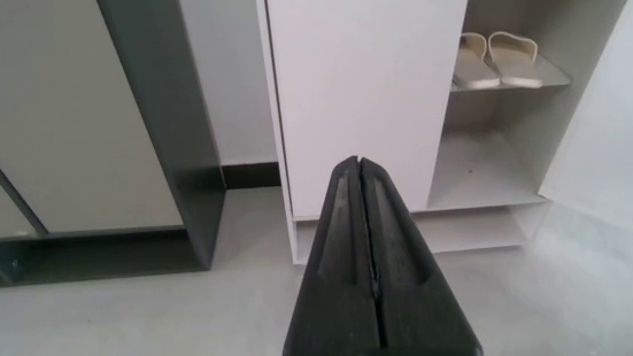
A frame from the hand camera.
1. Pick the nearer of pixel (509, 108) and pixel (356, 28).
Options: pixel (356, 28) | pixel (509, 108)
pixel (356, 28)
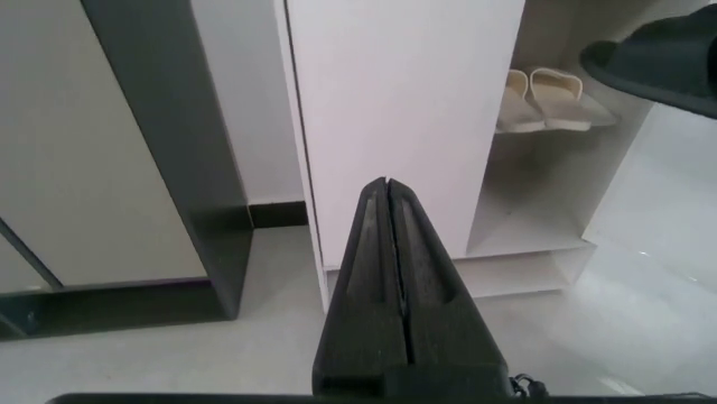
2. Pick the nearer of pixel (214, 18) and pixel (59, 37).
Options: pixel (214, 18) | pixel (59, 37)
pixel (59, 37)
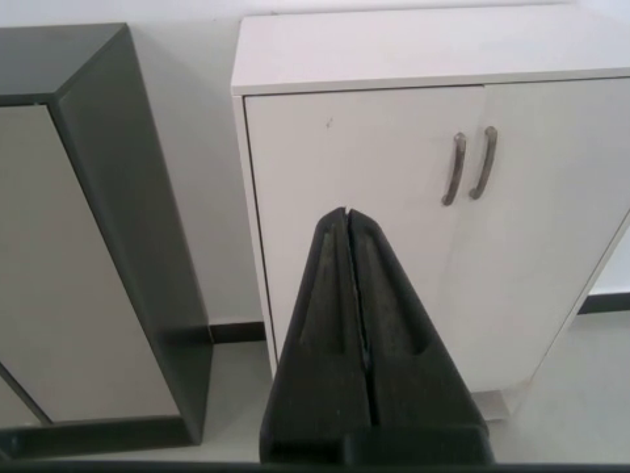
3. Pick the nearer of pixel (70, 304) and pixel (473, 167).
Options: pixel (473, 167) | pixel (70, 304)
pixel (473, 167)
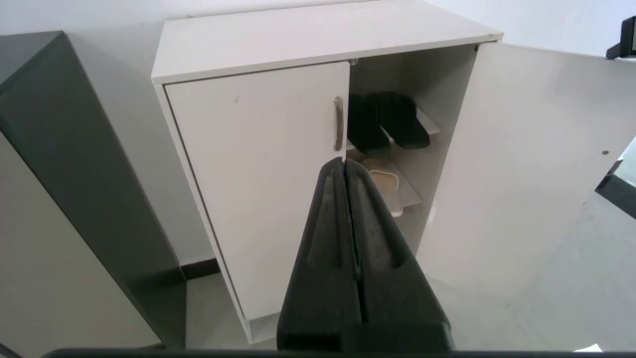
4. Pick the nearer of pixel (450, 24) and pixel (114, 192).
Options: pixel (450, 24) | pixel (114, 192)
pixel (450, 24)
